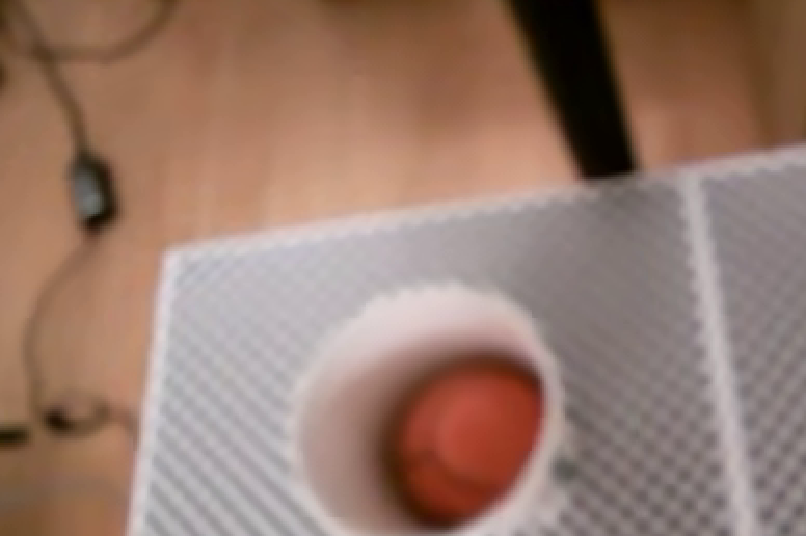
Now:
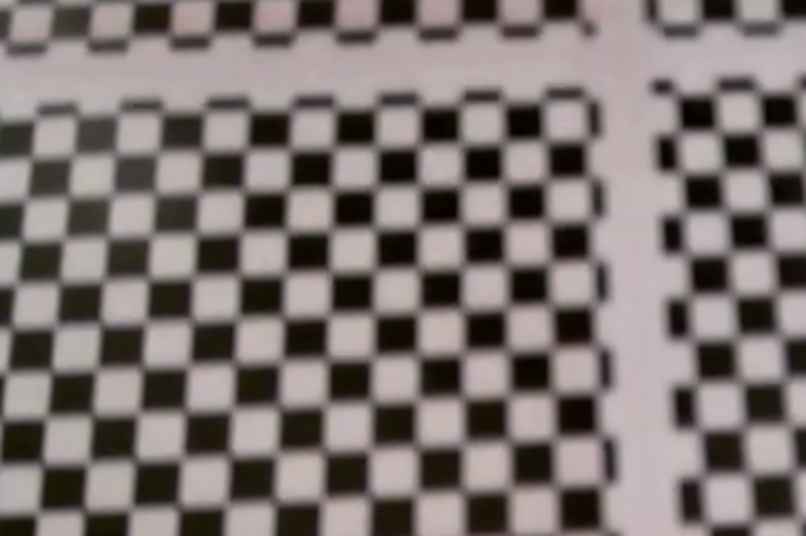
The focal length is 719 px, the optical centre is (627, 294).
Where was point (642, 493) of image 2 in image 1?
out of view
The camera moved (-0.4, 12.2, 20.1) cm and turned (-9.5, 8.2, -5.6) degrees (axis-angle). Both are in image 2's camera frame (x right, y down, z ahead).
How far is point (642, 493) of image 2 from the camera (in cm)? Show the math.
Match in image 1: out of view, so can't triangulate
Depth ~ 10.4 cm
